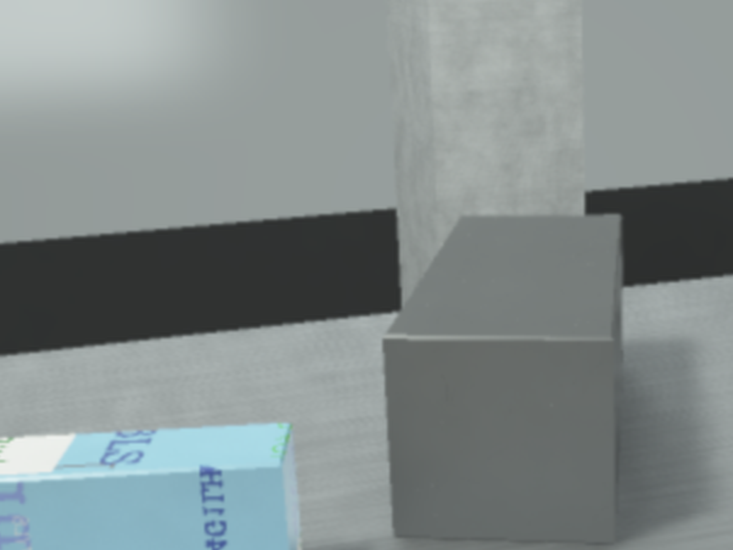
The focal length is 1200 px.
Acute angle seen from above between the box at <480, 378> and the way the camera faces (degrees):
14
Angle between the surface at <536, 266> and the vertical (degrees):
90
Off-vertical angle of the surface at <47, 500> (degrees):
0
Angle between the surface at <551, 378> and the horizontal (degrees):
90
